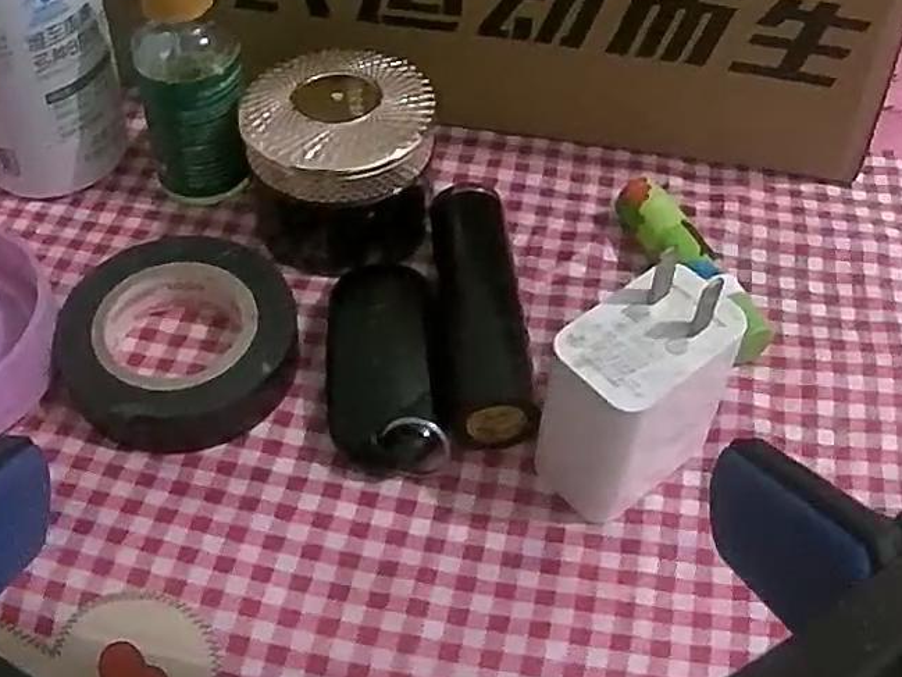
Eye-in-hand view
Query: For a robot that picked up the gold-lidded jar, which way would it carry it to reach the black tube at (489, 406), left or right in the frame?
(a) right
(b) left
Result: a
Query: The black tube stays where it is. Does the gold-lidded jar need to move up or down in the image to get there?
(a) up
(b) down
Result: b
Query: Quick one: the gold-lidded jar narrower than 100 mm?
(a) Yes
(b) No
Result: a
Query: For grasp planning: is the width of the black tube more than 10 mm?
(a) Yes
(b) No
Result: a
